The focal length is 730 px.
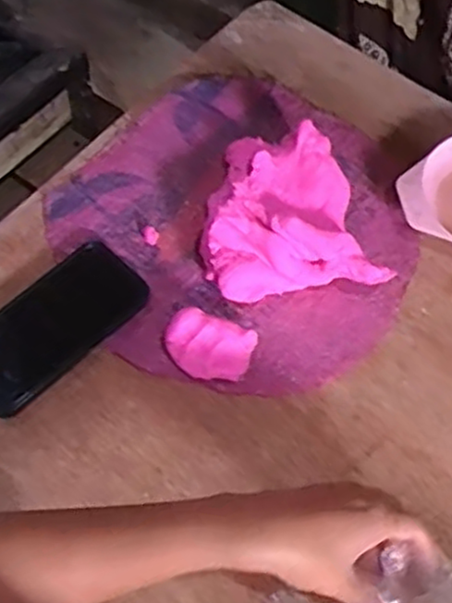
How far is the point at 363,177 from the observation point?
0.738 m

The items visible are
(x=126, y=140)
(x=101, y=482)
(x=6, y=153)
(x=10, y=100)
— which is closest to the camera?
(x=101, y=482)

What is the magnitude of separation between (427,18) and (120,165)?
0.348 m

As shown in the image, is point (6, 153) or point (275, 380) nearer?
point (275, 380)

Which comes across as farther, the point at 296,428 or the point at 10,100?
the point at 10,100

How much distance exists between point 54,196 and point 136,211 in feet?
0.255

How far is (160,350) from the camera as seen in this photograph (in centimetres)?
62.2

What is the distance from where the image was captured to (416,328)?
25.69 inches

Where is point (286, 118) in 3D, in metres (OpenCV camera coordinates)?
(0.060, -0.182, 0.748)

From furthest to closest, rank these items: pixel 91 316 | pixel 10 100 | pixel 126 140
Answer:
pixel 10 100 > pixel 126 140 > pixel 91 316

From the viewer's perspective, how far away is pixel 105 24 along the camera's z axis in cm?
112.9

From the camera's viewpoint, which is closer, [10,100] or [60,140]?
[10,100]

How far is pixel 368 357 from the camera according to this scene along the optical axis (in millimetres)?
632

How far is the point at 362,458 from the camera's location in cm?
58.9

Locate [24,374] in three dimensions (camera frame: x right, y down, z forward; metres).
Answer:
(-0.168, 0.060, 0.603)

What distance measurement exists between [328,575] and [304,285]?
0.273 metres

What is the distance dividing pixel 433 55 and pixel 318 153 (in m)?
0.203

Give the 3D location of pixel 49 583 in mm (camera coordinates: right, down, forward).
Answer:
(-105, 167, 423)

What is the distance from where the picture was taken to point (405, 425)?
0.606 meters

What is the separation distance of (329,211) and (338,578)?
33.9 cm

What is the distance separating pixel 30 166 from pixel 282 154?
46.2 cm

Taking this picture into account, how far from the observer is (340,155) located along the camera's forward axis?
74.7cm

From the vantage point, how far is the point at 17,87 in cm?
87.0
